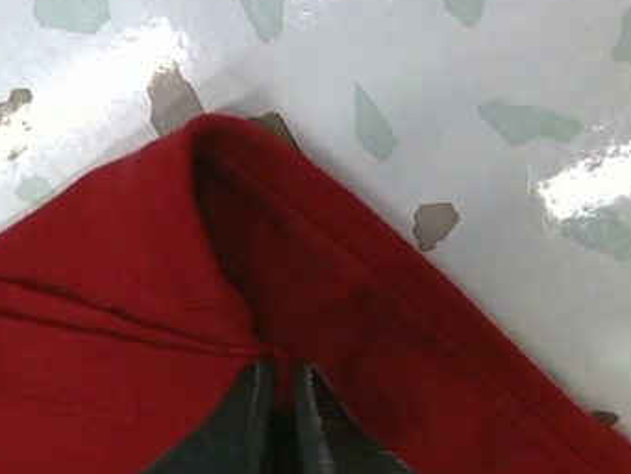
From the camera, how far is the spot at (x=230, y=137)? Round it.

approx. 14 cm

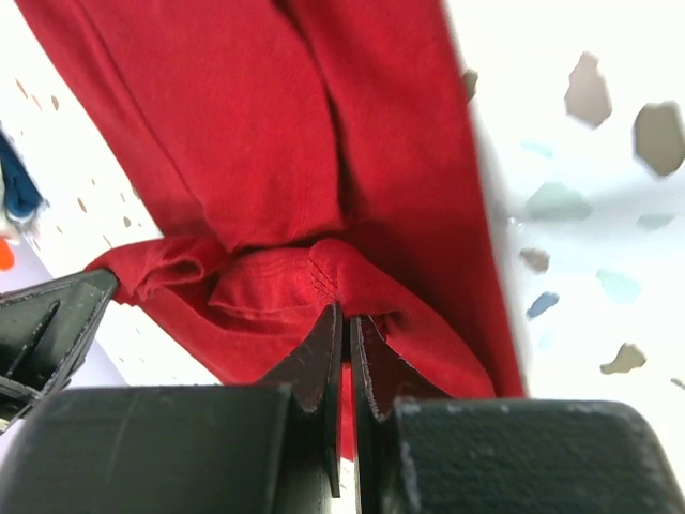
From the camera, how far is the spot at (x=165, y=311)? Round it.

approx. 25 cm

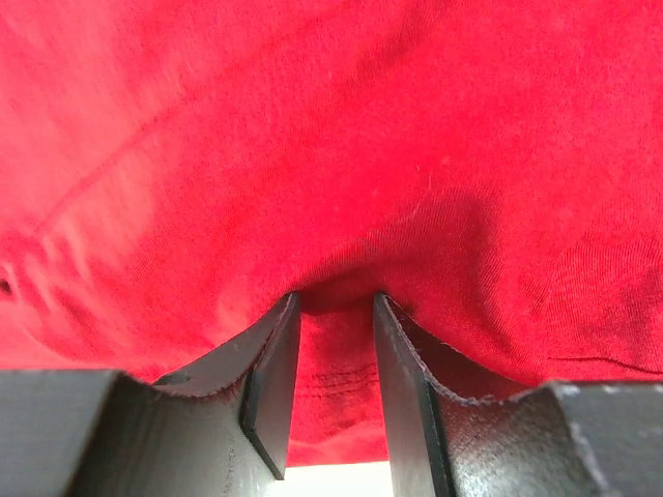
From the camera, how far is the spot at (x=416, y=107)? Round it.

approx. 11 cm

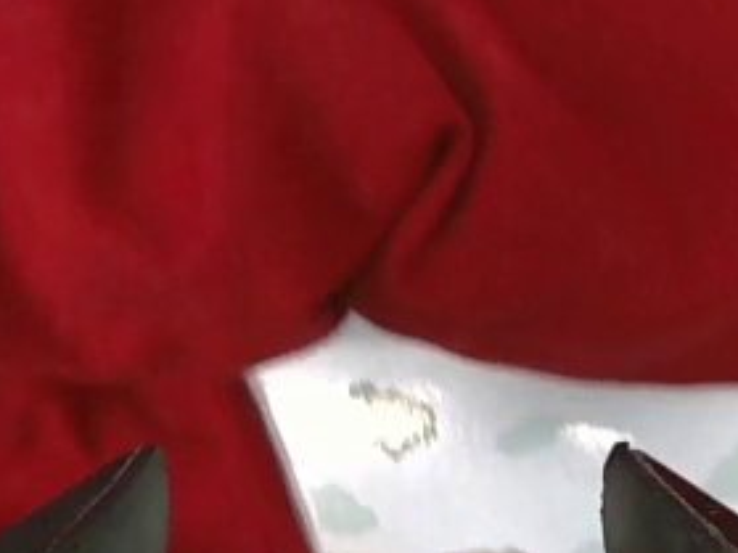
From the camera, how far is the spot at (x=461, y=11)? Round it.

approx. 19 cm

